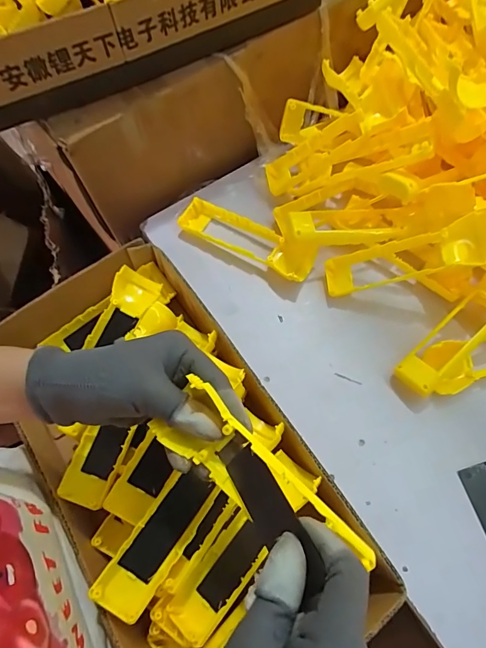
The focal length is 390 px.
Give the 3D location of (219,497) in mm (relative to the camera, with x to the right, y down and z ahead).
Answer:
(-18, 152, 325)

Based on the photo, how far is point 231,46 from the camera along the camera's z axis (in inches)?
17.59

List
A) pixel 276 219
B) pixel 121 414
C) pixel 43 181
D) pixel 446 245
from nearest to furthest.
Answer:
pixel 121 414
pixel 446 245
pixel 276 219
pixel 43 181

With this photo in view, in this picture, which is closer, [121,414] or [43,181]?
[121,414]

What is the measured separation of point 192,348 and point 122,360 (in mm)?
46

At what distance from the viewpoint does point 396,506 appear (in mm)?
345

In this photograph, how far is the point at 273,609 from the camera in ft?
0.597

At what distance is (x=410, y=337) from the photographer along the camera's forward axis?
41.3cm

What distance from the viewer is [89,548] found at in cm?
33.8

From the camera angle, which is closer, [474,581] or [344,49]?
[474,581]

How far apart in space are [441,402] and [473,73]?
322mm

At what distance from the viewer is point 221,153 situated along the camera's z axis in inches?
20.00

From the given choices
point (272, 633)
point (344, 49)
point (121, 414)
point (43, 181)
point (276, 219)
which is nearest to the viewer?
point (272, 633)

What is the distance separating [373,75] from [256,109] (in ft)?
0.458

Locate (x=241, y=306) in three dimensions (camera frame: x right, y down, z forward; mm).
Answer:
(1, -15, 449)

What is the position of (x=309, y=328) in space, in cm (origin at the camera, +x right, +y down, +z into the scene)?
(7.6, 0.9, 42.6)

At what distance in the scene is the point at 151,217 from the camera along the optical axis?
1.675 ft

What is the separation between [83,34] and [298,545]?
1.435ft

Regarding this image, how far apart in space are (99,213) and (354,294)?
32.0 cm

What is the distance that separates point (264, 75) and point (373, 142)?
152 mm

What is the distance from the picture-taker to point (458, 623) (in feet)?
0.994

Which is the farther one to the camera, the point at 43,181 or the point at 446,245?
the point at 43,181

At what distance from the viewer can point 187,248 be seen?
0.493 meters
